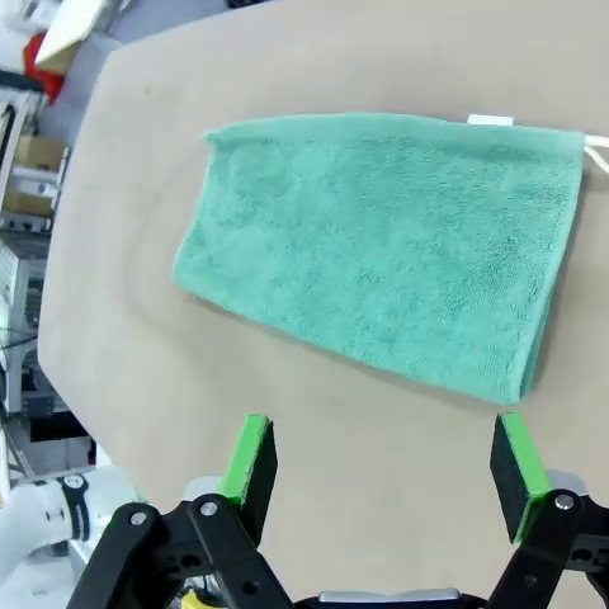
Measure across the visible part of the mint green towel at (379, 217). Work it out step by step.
True size ≈ 17.4 cm
Edges: (344, 354), (406, 116)
Apparent size = √((406 - 344)² + (354 - 116)²) = 246 px
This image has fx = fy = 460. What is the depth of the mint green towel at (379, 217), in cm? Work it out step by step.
Depth = focal length × true size / apparent size = 460 × 17.4 / 246 = 32.5 cm
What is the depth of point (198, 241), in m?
0.417
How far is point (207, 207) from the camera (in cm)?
42.1
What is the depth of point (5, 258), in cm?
139.6
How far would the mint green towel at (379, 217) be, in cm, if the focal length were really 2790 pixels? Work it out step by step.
Depth = focal length × true size / apparent size = 2790 × 17.4 / 246 = 197.3 cm
